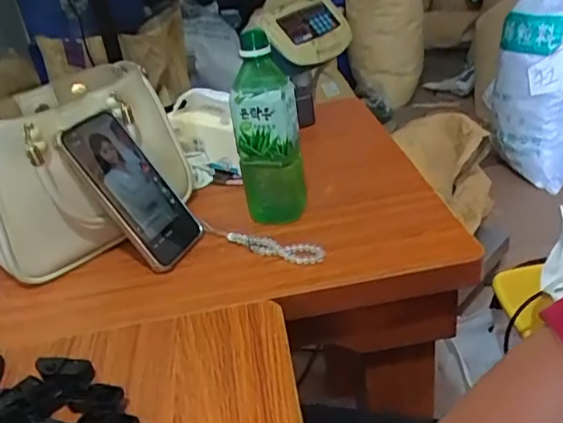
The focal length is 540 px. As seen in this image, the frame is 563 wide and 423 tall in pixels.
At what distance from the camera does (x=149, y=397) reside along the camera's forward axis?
0.407 metres

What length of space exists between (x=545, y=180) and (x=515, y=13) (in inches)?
19.18

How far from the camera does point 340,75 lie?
1878 millimetres

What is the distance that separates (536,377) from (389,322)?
23.3 cm

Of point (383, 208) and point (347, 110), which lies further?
point (347, 110)

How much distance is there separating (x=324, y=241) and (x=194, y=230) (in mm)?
143

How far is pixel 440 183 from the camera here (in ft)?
4.174

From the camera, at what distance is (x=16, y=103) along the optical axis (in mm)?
584

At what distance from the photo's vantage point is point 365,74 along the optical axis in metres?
2.022

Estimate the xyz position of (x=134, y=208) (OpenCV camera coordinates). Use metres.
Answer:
(-0.148, -0.004, 0.536)

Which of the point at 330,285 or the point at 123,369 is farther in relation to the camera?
the point at 330,285

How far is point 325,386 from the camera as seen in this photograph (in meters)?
1.134

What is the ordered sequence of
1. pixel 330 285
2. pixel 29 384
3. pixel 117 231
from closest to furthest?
pixel 29 384 < pixel 330 285 < pixel 117 231

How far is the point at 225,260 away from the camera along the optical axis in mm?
548

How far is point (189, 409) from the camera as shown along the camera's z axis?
1.289 feet

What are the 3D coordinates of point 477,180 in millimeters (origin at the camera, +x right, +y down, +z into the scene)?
(480, -77, 1313)

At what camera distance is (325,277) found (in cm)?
50.4

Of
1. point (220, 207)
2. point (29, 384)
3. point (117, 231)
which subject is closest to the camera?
point (29, 384)

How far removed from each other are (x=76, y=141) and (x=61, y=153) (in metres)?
0.021

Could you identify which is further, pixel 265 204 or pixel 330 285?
pixel 265 204

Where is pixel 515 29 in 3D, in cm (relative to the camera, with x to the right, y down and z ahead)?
(65.0, -50.6, 148.5)

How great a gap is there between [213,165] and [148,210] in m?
0.180

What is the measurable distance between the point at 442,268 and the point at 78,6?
4.142ft
